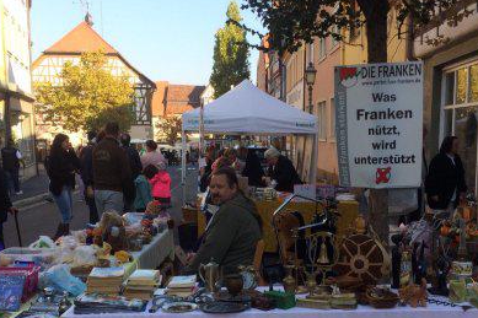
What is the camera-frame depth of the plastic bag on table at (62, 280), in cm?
393.0
